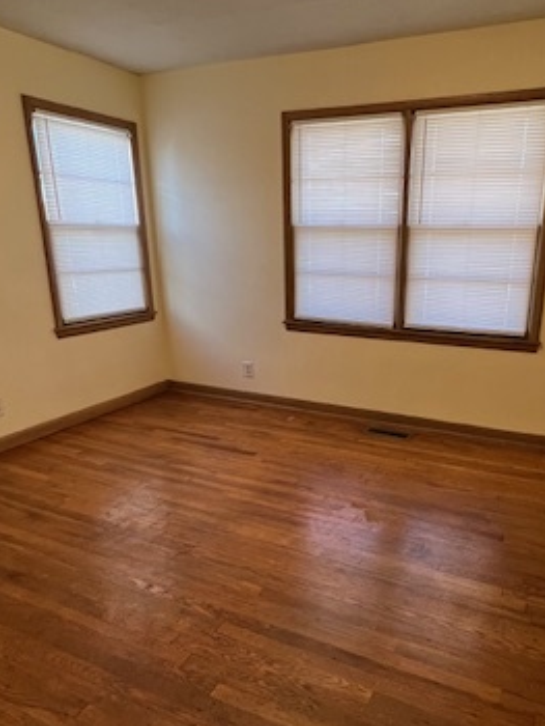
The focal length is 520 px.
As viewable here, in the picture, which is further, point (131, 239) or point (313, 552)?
point (131, 239)

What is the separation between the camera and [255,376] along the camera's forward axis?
452cm

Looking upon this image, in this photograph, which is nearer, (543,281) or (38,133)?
(543,281)

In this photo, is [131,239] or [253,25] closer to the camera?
[253,25]

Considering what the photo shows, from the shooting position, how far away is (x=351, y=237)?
3880 mm

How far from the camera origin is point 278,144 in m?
4.02

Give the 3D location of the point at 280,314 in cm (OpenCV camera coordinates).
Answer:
(10, -37, 429)

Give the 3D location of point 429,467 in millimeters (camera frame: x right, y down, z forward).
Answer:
(1019, 679, 3181)

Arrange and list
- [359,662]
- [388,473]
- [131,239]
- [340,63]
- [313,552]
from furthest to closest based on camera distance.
[131,239], [340,63], [388,473], [313,552], [359,662]

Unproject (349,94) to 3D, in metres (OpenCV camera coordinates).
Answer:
(0.55, -1.79, 3.69)

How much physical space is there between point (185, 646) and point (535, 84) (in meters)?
3.45

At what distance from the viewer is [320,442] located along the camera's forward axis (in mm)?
3655

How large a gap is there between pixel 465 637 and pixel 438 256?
8.39ft

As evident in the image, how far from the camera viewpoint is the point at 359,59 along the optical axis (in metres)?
3.61

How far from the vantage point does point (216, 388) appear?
4765 mm

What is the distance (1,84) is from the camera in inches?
140

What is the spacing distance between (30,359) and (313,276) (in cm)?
211

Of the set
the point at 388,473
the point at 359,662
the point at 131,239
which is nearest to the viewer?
the point at 359,662

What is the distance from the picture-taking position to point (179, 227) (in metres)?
4.61

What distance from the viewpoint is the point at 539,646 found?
1.68 metres

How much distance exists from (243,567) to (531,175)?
284cm

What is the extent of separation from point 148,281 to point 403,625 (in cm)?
369

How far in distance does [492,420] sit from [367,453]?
0.94 m
